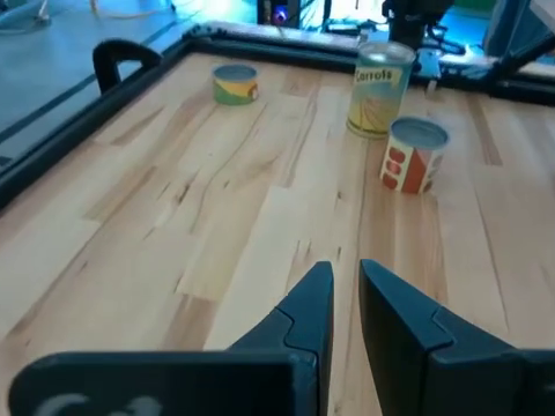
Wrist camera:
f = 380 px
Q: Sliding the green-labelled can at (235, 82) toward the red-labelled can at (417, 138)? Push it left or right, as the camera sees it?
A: right
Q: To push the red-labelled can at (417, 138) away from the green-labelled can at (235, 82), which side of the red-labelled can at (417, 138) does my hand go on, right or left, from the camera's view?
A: left
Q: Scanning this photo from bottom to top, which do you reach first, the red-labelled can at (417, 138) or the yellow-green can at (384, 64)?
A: the red-labelled can
